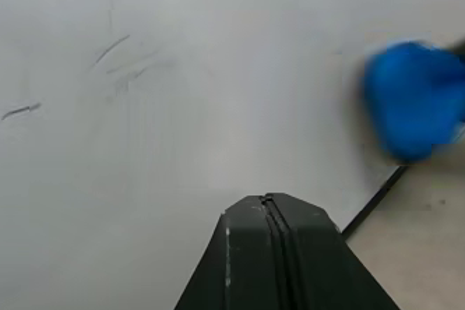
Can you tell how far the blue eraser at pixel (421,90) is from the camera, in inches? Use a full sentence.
The depth of the blue eraser at pixel (421,90) is 6.9 in.

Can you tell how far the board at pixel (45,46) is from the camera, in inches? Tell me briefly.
The depth of the board at pixel (45,46) is 3.8 in.

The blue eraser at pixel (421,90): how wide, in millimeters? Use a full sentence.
The real width of the blue eraser at pixel (421,90) is roughly 36 mm.

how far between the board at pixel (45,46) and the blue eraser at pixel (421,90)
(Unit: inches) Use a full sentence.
The vector from the board at pixel (45,46) to the blue eraser at pixel (421,90) has a length of 4.9 in.

